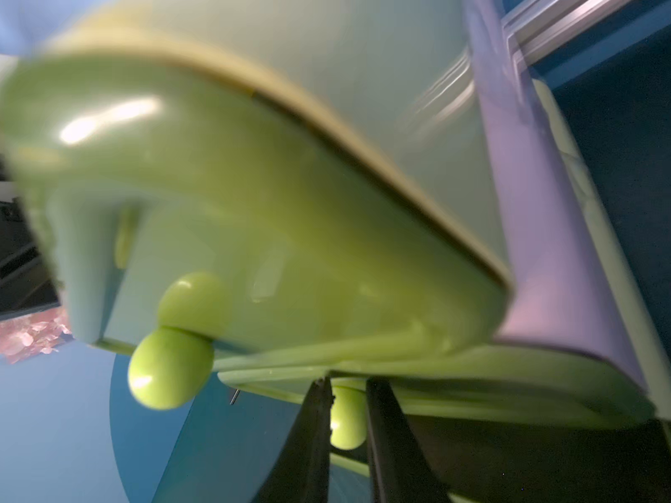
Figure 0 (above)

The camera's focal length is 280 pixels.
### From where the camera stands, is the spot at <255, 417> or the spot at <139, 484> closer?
spot at <255, 417>

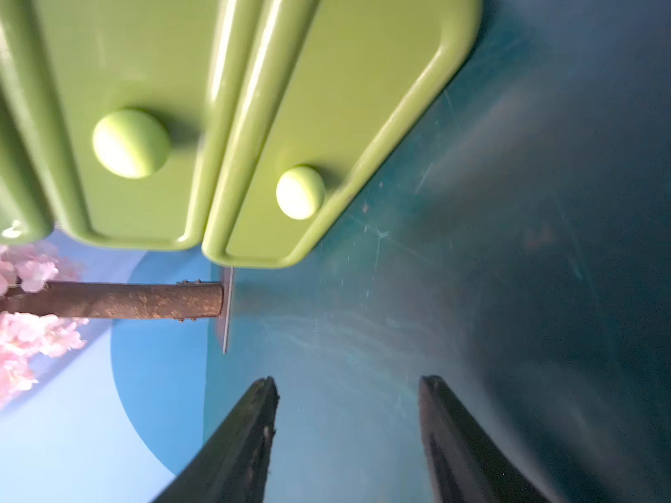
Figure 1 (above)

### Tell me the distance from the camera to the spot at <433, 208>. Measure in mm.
115

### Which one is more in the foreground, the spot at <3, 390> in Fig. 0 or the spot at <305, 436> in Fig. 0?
spot at <305, 436> in Fig. 0

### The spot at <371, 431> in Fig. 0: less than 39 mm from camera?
No.

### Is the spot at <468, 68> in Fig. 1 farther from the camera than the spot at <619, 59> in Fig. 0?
No.

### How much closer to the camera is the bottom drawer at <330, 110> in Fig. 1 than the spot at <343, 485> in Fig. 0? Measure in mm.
132

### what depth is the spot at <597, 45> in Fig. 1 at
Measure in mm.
72

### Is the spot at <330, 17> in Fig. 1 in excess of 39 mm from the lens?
Yes.

